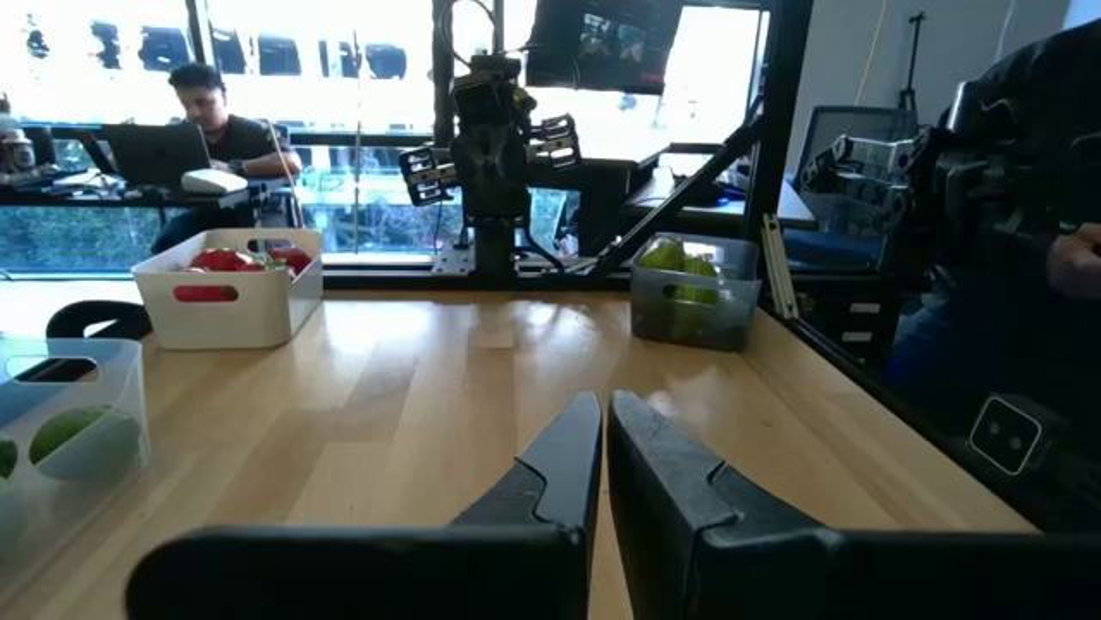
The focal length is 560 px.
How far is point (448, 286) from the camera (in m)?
0.771
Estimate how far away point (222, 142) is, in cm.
246.6
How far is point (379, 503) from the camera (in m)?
0.356
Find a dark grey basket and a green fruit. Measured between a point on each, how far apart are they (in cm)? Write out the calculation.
Dark grey basket: pixel (690, 324), depth ≈ 60.3 cm
Green fruit: pixel (62, 427), depth ≈ 33.7 cm
Difference in the image plane ≈ 45.1 cm
Depth difference = 60.3 - 33.7 = 26.6 cm
Straight-line distance = √(difference in the image plane² + depth difference²) = √(45.1² + 26.6²) = 52.4 cm
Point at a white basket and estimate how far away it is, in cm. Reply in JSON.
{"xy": [258, 321], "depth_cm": 55.7}
